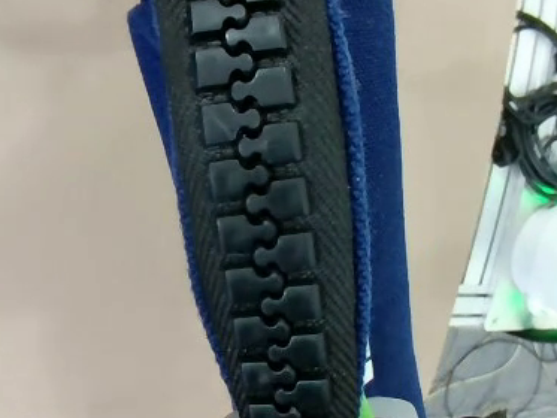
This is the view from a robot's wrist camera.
[request] Which one is farther, camera-wise: pixel (233, 23) or pixel (38, 108)?
[reply] Pixel (38, 108)
[request] If I'm looking through this camera, how far away is pixel (209, 291)? Roughly is fine. Say it as you would aloud.
[reply] Seventy-seven millimetres
[request] If I'm looking through this camera, how far away is pixel (64, 178)? Roughly is fine. Say it as you would aloud.
[reply] Three hundred seventy-five millimetres
[request] If you measured straight from pixel (468, 61) to pixel (233, 23) with a ruler, what would you get? Roughly is fine. Say it as you would aloud.
[reply] Four hundred fourteen millimetres
